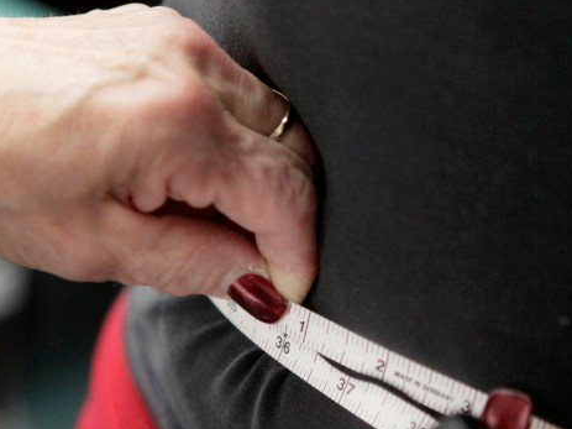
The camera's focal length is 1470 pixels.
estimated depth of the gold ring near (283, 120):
416 millimetres
